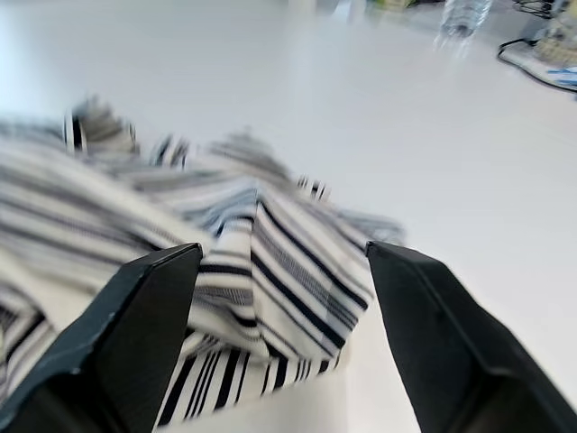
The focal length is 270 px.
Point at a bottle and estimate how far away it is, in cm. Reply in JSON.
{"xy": [464, 13], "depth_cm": 45.9}
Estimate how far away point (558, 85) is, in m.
0.392
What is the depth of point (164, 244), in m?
0.130
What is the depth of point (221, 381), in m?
0.118
